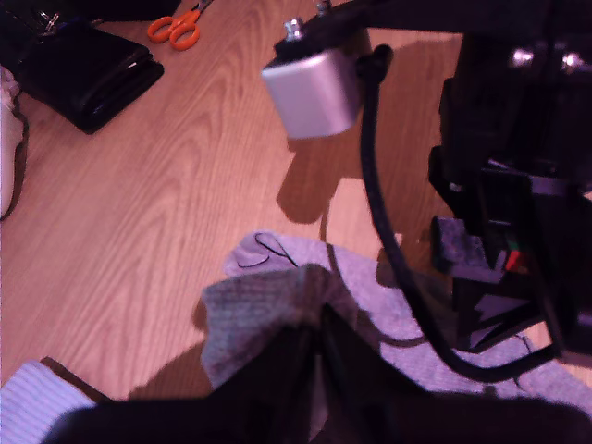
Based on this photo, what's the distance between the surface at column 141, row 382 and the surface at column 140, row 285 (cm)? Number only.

6.2

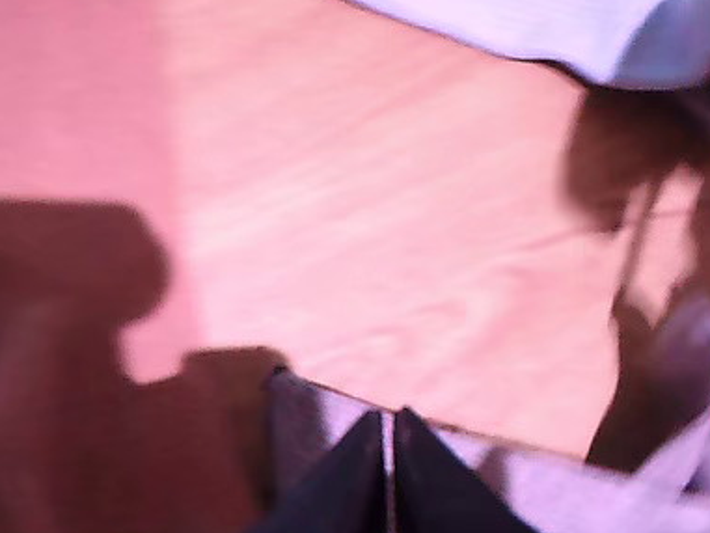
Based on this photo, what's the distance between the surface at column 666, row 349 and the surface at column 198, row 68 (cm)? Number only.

16.8

